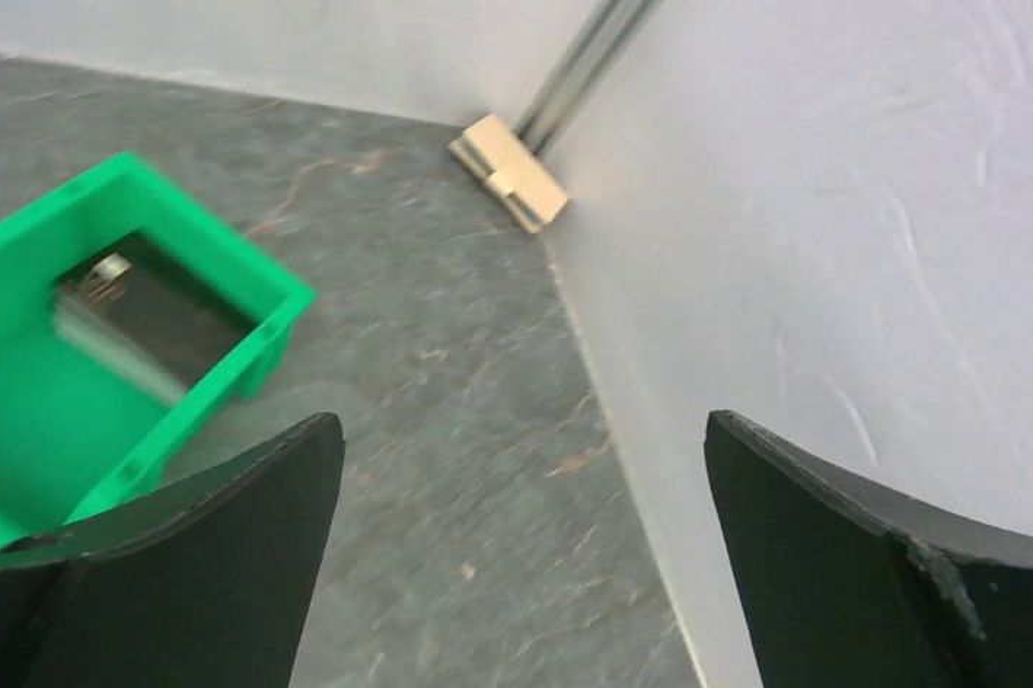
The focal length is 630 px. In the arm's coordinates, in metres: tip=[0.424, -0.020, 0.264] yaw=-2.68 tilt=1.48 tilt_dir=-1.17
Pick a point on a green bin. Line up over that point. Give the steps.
Green bin: pixel (44, 438)
Spot straight below the gripper: (300, 609)
Gap right in the picture ≈ -0.138 m
Gap up in the picture ≈ 0.066 m
Picture right, in the arm's axes = (cos(yaw), sin(yaw)) = (cos(-2.68), sin(-2.68)) = (-0.895, -0.445)
Picture up, in the arm's axes = (-sin(yaw), cos(yaw)) = (0.445, -0.895)
Move = gap right × picture right + gap up × picture up = -0.138 × (-0.895, -0.445) + 0.066 × (0.445, -0.895) = (0.153, 0.002) m
New position = tip + move = (0.424, -0.020) + (0.153, 0.002) = (0.577, -0.018) m
Length of the move = √(0.153² + 0.002²) = 0.153 m
Already lined up (within 0.02 m)? 0.153 ≥ 0.02, so no
